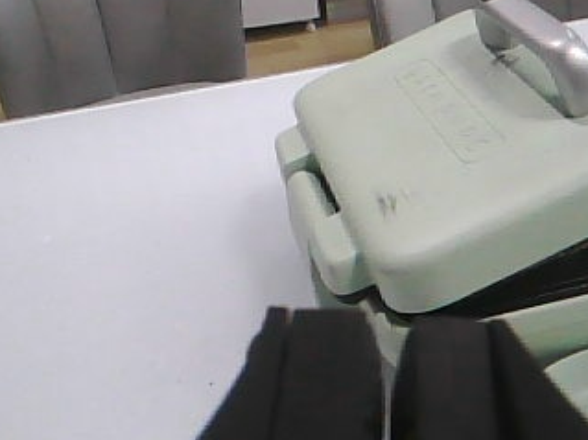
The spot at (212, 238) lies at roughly 67 cm from the camera.
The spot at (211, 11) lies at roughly 172 cm from the camera.
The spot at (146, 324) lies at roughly 59 cm from the camera.
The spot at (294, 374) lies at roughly 10 cm from the camera.
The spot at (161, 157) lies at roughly 80 cm from the camera.
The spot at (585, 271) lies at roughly 47 cm from the camera.
